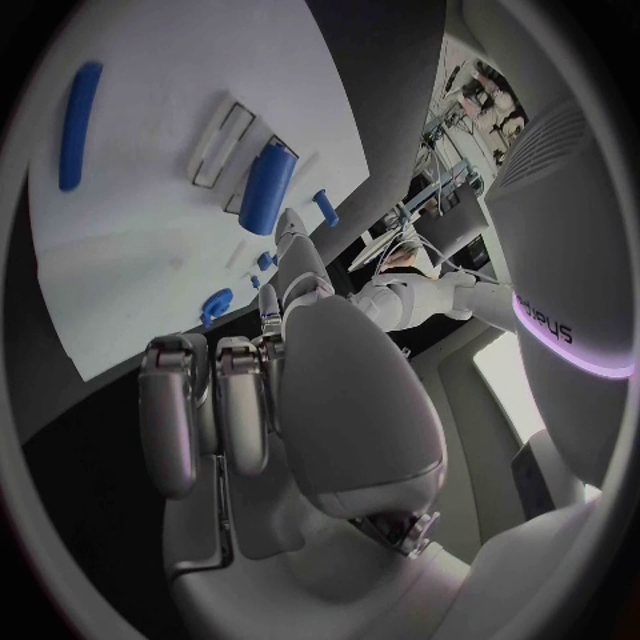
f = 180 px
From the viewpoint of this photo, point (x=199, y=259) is 18.4 cm away.
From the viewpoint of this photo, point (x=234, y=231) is 19.1 cm away.
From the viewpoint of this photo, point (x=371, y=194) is 37.7 cm away.
